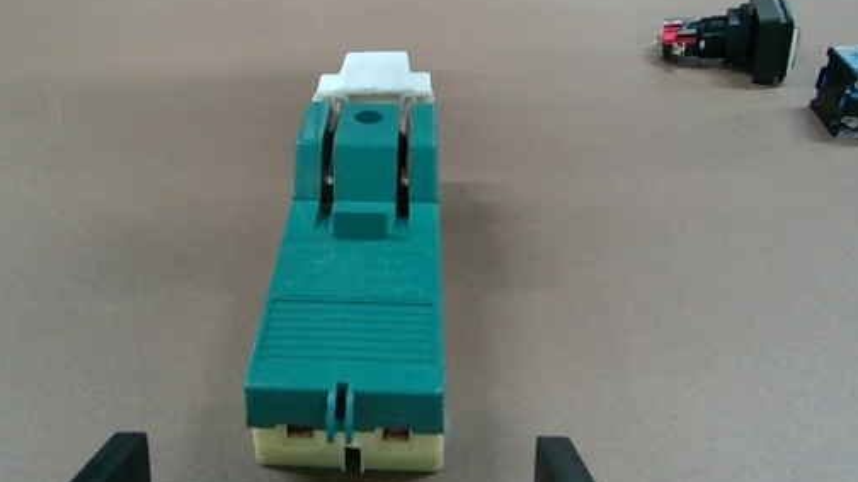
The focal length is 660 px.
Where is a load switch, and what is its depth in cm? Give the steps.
Position in the image: (349, 280)
Edge pixels: (276, 262), (441, 262)
Apparent span = 441 − 276 = 165 px
Actual span ≈ 4.2 cm
Distance from the camera = focal length × actual span / apparent span = 660 × 4.2 / 165 = 16.8 cm
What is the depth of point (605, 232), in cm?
23.3
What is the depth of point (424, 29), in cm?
39.8
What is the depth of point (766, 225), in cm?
23.5
